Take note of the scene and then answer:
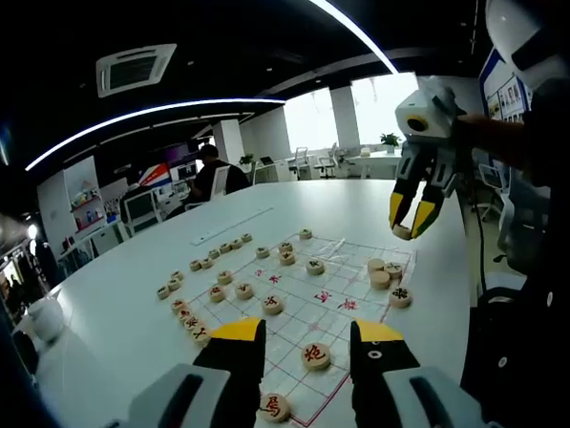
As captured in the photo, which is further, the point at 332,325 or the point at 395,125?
the point at 395,125

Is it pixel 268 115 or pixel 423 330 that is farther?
pixel 268 115

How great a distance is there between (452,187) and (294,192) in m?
0.694

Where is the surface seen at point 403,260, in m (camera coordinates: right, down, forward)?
(0.177, 0.068, 0.258)

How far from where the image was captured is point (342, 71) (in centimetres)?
363.7

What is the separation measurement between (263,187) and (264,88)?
4254 millimetres

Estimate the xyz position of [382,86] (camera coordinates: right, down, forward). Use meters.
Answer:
(2.076, -2.926, 3.459)

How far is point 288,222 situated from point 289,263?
0.666ft

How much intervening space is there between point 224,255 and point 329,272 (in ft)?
0.766

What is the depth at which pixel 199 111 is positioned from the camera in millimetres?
4466

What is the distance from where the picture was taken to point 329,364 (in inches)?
5.51

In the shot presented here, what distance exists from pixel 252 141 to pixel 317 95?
2.700 m

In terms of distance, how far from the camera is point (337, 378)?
4.86 inches

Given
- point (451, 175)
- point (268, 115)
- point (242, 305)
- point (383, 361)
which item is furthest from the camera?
point (268, 115)

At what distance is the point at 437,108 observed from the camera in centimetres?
15.3

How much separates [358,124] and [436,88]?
471.4 cm

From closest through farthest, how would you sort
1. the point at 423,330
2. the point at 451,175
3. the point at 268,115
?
the point at 423,330
the point at 451,175
the point at 268,115

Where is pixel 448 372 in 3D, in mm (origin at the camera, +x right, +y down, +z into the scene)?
(135, 131, 85)

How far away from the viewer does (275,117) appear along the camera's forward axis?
5540 mm

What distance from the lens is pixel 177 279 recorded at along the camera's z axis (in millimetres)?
322

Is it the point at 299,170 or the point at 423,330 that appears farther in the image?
the point at 299,170

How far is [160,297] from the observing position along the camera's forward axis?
0.932ft

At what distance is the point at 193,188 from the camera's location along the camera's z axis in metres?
1.959
